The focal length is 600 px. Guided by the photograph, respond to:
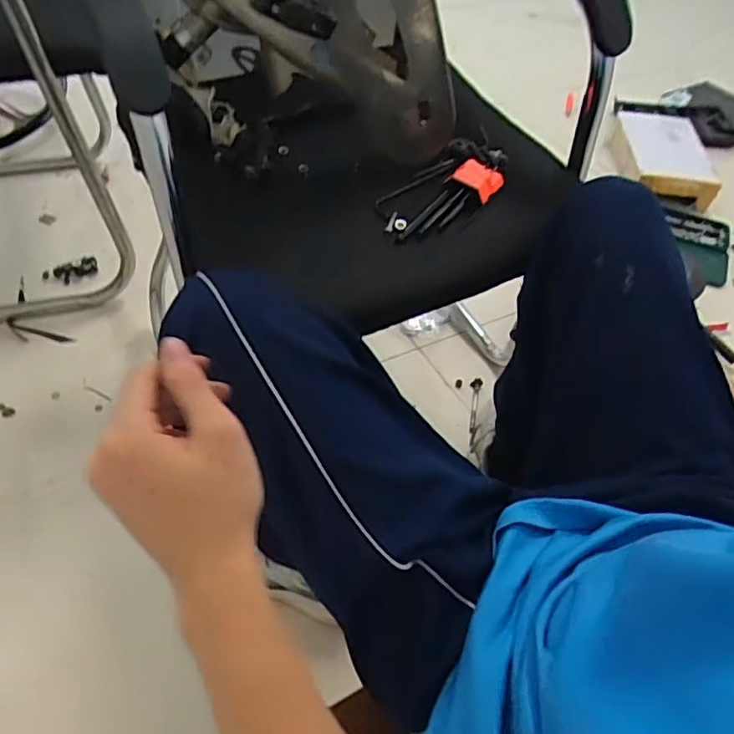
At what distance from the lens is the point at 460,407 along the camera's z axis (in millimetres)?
1047

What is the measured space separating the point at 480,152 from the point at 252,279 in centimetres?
38.9

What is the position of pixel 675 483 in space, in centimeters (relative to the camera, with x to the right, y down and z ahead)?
(25.9, 9.8, 50.1)

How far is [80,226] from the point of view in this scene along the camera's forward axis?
1.393 metres

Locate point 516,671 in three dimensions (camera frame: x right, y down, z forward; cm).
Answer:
(9.5, 19.5, 38.2)

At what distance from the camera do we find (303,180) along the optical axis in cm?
69.3

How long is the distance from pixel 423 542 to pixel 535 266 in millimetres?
343

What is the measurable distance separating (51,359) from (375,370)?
0.805 metres

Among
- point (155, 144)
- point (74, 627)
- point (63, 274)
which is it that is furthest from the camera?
point (63, 274)

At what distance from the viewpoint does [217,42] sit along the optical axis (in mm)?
655

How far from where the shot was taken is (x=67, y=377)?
40.74 inches

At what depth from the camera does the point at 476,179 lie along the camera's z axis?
2.172 feet

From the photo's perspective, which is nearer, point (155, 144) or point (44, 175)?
point (155, 144)

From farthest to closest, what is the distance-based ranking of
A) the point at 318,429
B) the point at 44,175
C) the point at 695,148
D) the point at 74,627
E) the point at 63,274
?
1. the point at 695,148
2. the point at 44,175
3. the point at 63,274
4. the point at 74,627
5. the point at 318,429

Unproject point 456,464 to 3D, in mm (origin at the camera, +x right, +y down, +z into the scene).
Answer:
(78, 85, 520)

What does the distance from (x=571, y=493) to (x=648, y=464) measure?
74 mm

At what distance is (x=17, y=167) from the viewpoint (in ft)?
4.659

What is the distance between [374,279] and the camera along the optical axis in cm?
59.4

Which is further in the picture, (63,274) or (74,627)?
(63,274)

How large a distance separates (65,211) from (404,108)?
1.020 metres

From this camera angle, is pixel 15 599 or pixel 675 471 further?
pixel 15 599

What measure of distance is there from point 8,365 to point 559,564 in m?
0.980

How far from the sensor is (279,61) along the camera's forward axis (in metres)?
0.638
